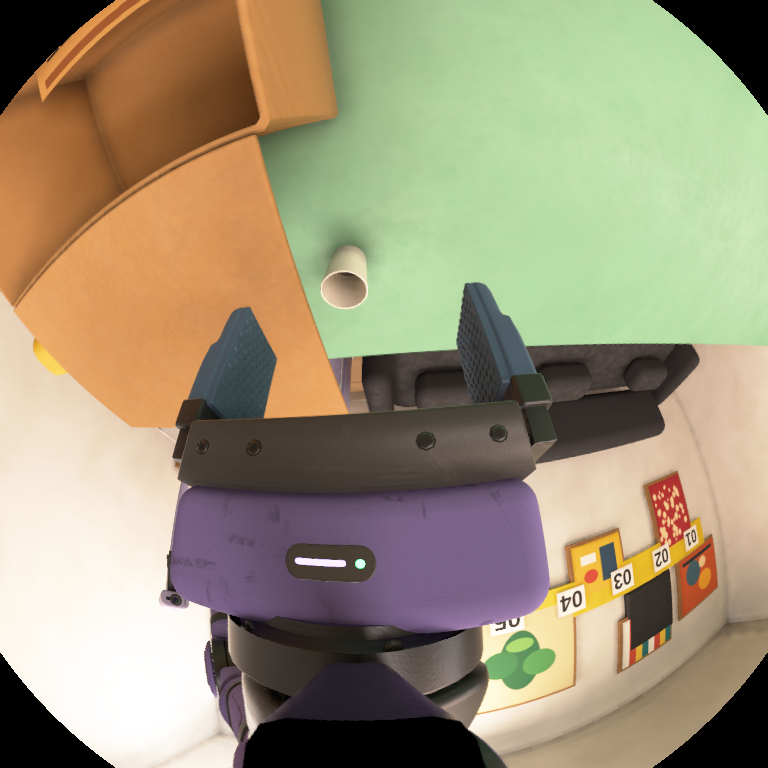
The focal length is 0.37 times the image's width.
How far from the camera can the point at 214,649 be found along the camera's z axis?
0.21 meters

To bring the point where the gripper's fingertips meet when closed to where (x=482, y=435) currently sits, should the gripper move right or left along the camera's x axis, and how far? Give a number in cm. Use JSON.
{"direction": "right", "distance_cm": 3.5}

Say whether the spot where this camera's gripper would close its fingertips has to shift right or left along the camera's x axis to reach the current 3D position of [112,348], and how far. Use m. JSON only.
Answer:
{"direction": "left", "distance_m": 0.245}

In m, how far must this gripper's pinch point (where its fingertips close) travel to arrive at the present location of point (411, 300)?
0.41

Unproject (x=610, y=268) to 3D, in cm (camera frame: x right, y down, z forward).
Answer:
(46.7, -23.8, 41.5)

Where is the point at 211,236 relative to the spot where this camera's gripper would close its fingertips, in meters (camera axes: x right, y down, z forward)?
(-0.082, -0.052, -0.008)

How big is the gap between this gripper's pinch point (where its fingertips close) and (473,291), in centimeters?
5.4

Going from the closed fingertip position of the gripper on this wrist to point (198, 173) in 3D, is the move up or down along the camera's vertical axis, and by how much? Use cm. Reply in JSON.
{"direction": "up", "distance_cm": 7.4}

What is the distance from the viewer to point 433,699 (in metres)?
0.03

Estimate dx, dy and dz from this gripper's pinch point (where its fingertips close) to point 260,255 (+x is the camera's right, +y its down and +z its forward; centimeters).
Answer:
(-5.6, -4.2, 0.7)

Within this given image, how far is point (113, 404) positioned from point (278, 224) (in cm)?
36.2

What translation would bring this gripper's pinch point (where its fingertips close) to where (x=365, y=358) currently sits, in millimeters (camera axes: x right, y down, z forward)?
(-74, -90, 1174)

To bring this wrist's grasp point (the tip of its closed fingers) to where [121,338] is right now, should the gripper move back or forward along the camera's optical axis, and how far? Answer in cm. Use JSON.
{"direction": "forward", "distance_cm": 4.2}

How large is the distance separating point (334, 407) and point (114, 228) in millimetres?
238

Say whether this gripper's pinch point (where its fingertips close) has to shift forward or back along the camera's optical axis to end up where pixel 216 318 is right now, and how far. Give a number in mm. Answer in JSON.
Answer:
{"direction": "forward", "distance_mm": 40}

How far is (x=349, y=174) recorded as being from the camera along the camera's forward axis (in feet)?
1.04

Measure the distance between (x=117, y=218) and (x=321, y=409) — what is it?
9.30 inches

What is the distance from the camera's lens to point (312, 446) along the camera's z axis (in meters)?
0.07

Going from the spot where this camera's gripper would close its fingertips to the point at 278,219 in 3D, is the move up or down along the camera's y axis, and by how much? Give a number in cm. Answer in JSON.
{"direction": "up", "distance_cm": 5.5}

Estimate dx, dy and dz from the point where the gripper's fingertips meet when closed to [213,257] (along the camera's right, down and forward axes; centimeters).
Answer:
(-8.6, -4.4, 0.3)
